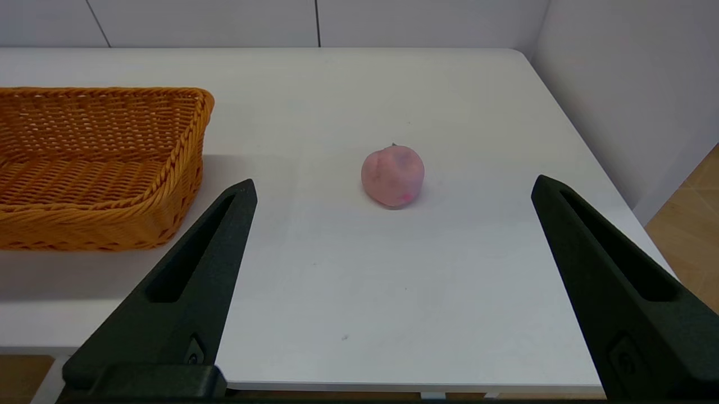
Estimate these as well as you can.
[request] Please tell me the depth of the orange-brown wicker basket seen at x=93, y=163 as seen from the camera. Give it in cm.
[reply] 44.3
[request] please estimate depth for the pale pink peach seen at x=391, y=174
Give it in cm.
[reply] 36.4
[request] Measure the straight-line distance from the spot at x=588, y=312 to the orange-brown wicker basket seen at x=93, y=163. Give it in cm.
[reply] 52.9
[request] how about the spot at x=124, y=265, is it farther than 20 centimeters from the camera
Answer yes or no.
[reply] Yes
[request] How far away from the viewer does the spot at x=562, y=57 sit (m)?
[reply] 0.590
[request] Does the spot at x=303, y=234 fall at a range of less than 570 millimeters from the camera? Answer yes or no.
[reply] Yes
